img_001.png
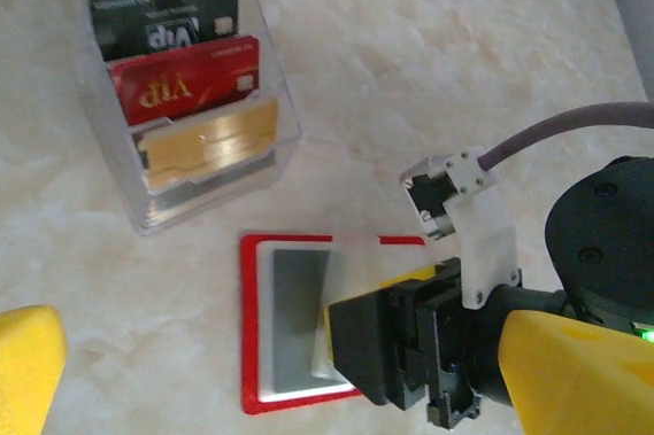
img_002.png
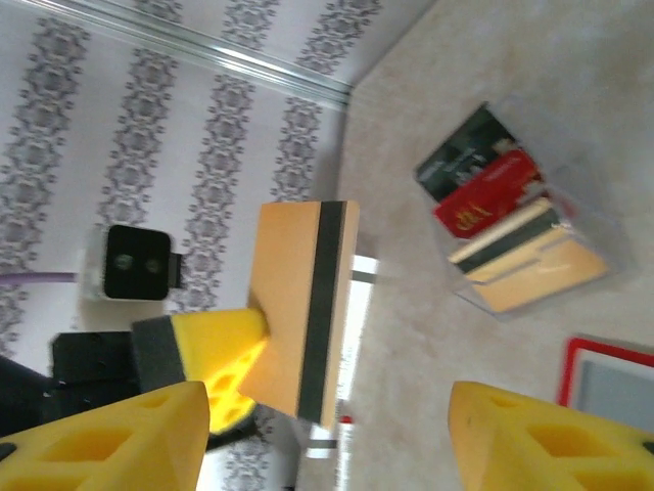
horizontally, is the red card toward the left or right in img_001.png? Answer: Left
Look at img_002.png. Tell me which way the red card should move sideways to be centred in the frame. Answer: Left
